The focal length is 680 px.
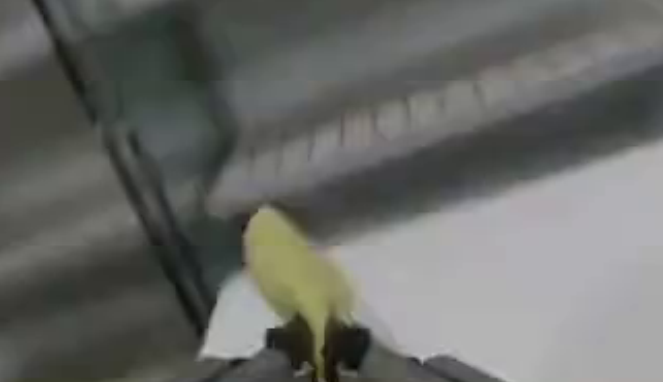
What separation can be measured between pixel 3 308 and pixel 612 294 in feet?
5.22

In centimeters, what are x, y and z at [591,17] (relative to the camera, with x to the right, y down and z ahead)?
(46.1, -31.1, 124.7)

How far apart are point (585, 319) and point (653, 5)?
917 mm

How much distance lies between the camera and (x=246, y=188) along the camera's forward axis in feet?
3.73

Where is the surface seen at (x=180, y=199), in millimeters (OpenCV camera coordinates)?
(-263, 14, 1164)

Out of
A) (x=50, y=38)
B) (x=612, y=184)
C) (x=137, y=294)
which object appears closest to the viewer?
(x=612, y=184)

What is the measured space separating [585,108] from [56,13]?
3.355 feet

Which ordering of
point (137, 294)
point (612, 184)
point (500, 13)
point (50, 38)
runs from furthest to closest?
point (137, 294), point (500, 13), point (50, 38), point (612, 184)

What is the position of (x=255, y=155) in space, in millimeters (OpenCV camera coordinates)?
(-145, -65, 1260)

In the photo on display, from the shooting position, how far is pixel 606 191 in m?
0.57

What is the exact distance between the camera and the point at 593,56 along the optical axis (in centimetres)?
106.7

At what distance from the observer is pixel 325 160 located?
111.2 cm

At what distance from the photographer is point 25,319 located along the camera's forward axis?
167.5 centimetres

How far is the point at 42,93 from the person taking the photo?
4.684ft

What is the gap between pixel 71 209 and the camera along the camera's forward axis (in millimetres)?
1393

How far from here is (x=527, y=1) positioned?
4.518 ft

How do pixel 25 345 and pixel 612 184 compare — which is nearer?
pixel 612 184

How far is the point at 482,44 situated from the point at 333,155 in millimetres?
435

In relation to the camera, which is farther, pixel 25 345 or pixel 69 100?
pixel 25 345

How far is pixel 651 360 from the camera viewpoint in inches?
15.62

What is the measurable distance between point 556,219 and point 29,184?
130.4 centimetres

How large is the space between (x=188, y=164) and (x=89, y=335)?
0.61 m

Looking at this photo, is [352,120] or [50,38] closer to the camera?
[50,38]
